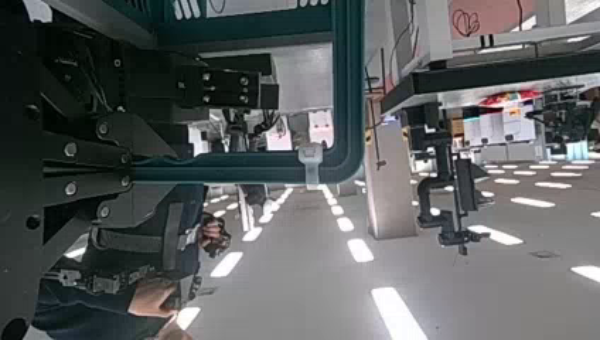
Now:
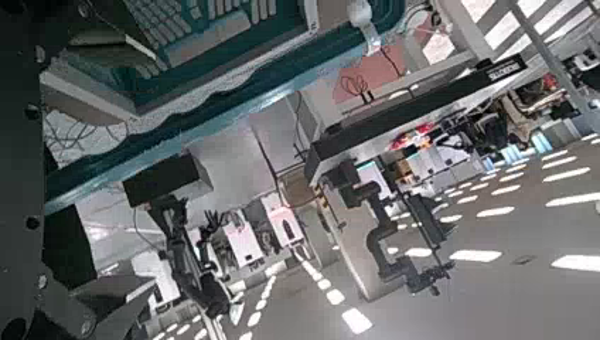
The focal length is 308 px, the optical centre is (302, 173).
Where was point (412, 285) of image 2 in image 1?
[445, 238]
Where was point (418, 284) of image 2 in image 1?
[451, 238]
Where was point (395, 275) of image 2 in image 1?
[433, 224]
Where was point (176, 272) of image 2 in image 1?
[228, 155]
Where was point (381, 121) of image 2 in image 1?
[492, 72]
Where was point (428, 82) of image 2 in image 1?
[560, 44]
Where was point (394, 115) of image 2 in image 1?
[509, 70]
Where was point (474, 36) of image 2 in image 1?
out of view
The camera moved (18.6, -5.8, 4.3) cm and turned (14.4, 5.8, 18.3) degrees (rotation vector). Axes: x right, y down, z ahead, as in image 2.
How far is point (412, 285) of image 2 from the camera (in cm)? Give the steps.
Same point in image 1: (445, 238)
Lens distortion: small
Without the rotation = (445, 238) rotated by (-14.4, -5.8, -18.3) degrees = (443, 272)
Parallax in x = 443 − 412 = 31 px
Pixels from centre = 443 − 302 = 141 px
Depth = (focal length × move right − pixels from centre × move ahead) / parallax = (308 × 18.6 − 141 × 4.3) / 31 = (5728.8 − 606.3) / 31 = 5122.5 / 31 = 165.2 cm
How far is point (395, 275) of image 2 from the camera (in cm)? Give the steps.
Same point in image 1: (433, 224)
Lens distortion: small
Without the rotation = (433, 224) rotated by (-14.4, -5.8, -18.3) degrees = (426, 262)
Parallax in x = 426 − 395 = 31 px
Pixels from centre = 426 − 302 = 124 px
Depth = (focal length × move right − pixels from centre × move ahead) / parallax = (308 × 18.6 − 124 × 4.3) / 31 = (5728.8 − 533.2) / 31 = 5195.6 / 31 = 167.6 cm
